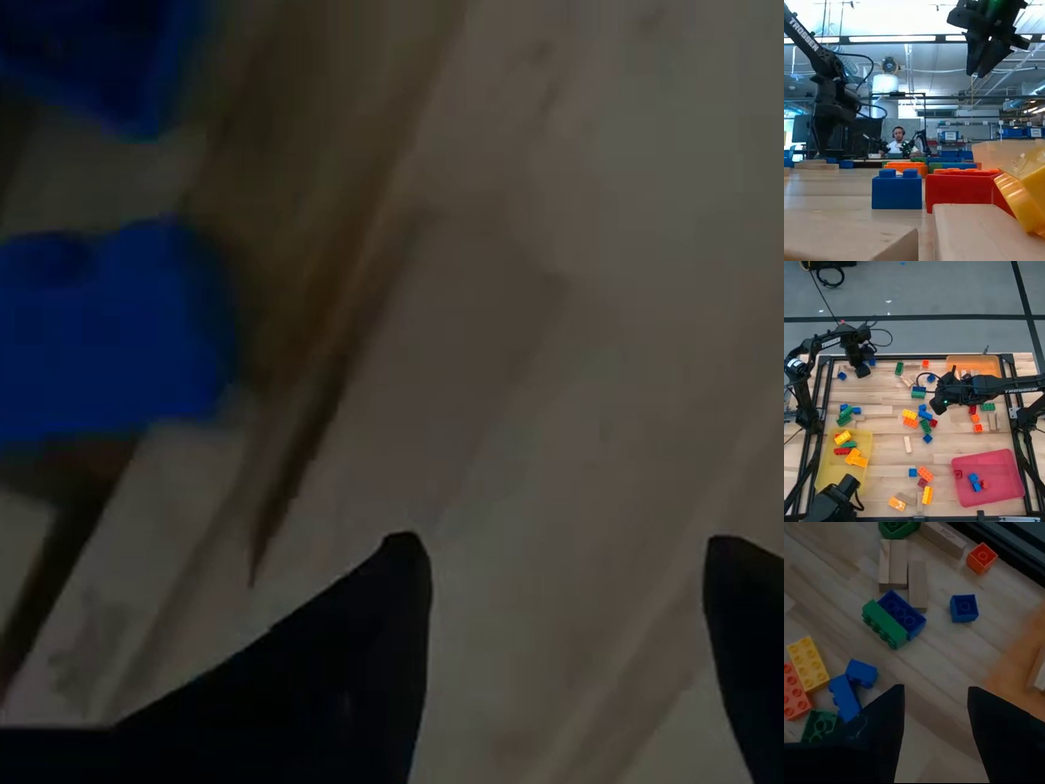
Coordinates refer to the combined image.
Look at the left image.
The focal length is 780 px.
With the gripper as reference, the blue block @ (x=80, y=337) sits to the left.
